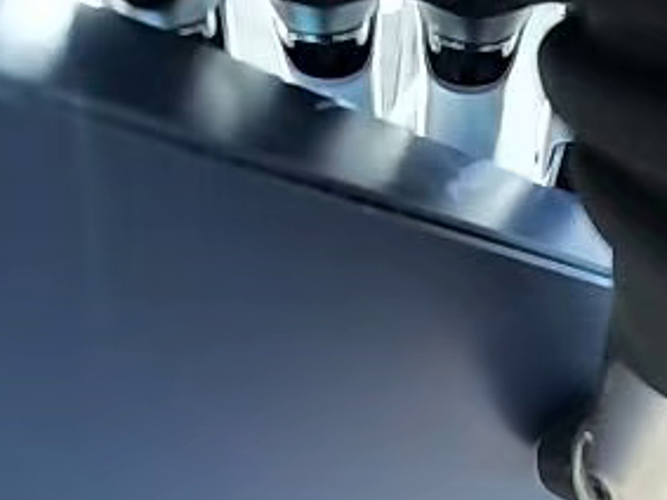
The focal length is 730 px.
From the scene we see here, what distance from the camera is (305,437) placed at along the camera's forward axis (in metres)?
0.090

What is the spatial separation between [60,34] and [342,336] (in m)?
0.040

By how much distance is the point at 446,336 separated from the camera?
88 mm

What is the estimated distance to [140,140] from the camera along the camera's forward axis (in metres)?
0.070

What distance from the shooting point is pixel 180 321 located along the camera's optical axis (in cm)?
7.9

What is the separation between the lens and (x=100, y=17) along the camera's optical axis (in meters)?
0.088

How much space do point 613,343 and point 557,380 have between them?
0.022m

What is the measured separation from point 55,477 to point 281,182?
43mm

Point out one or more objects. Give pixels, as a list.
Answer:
- folder (55,498)

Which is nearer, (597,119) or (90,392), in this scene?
(597,119)

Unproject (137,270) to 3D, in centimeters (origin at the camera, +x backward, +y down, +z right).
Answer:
(-7.6, 0.2, -1.9)

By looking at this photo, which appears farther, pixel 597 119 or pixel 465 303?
pixel 465 303

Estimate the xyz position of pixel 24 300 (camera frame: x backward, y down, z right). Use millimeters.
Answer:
(-74, 5, -29)

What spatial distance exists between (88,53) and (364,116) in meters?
0.035

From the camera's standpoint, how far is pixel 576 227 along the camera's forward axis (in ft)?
0.324

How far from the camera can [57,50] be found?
75 millimetres

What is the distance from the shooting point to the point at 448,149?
0.346 ft
